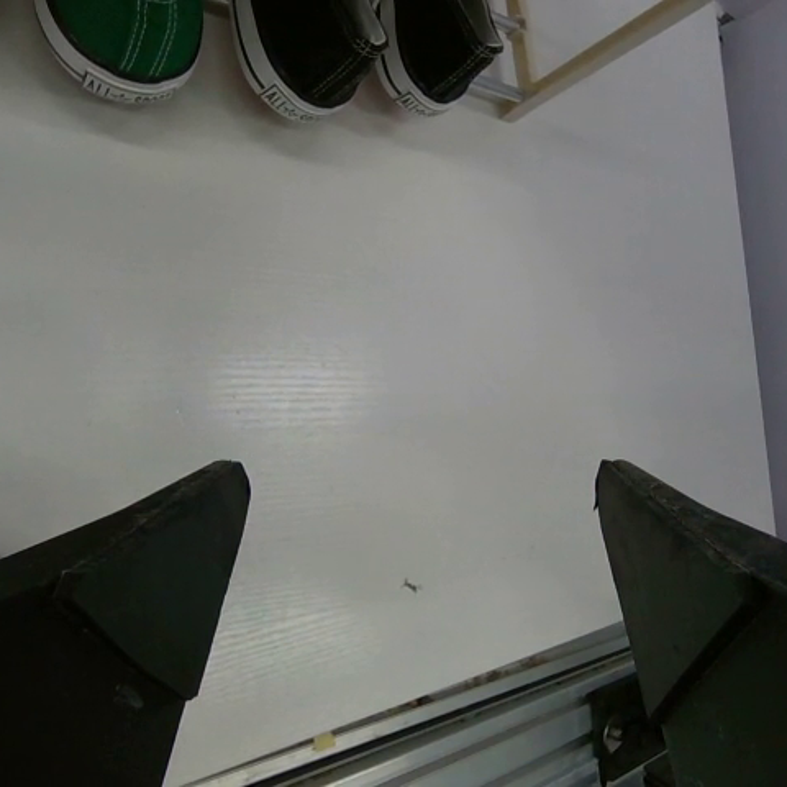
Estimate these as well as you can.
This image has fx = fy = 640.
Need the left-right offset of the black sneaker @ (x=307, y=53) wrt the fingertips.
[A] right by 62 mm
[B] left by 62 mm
[B] left by 62 mm
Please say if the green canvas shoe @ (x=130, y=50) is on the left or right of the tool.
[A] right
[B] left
[B] left
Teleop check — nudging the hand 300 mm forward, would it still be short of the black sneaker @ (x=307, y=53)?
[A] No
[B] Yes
[A] No
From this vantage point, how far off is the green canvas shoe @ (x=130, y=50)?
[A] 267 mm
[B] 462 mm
[A] 267 mm
